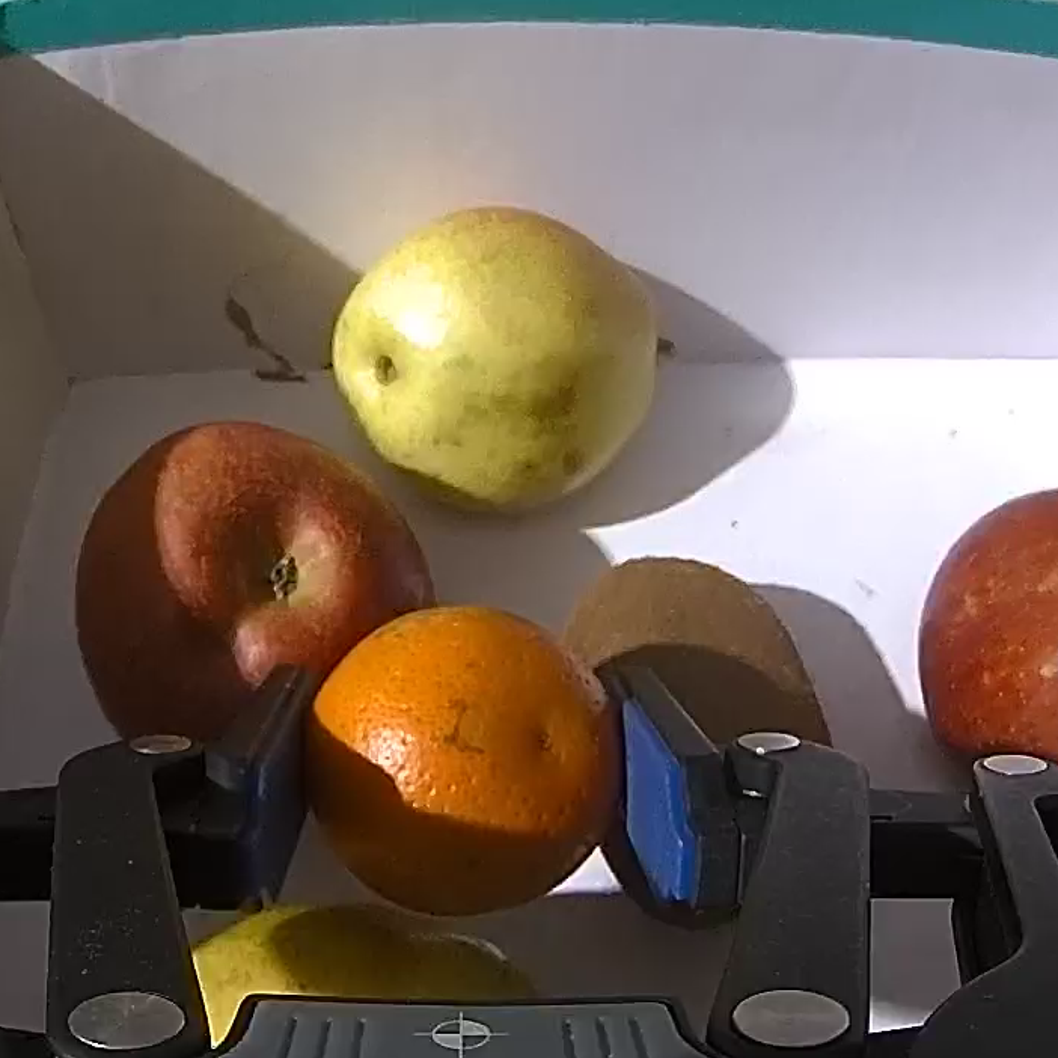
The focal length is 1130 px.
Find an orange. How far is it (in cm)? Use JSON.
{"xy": [466, 748], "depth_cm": 11.8}
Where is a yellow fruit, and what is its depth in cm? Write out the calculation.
Pixel: (492, 354)
Edges: (373, 265), (621, 447)
Span in the image = √((621 − 373)² + (447 − 265)²) = 308 px
Real span ≈ 6.2 cm
Distance from the camera = focal length × real span / span in the image = 1130 × 6.2 / 308 = 22.7 cm
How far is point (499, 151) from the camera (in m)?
0.230
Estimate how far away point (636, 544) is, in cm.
24.5
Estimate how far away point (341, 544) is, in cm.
18.6
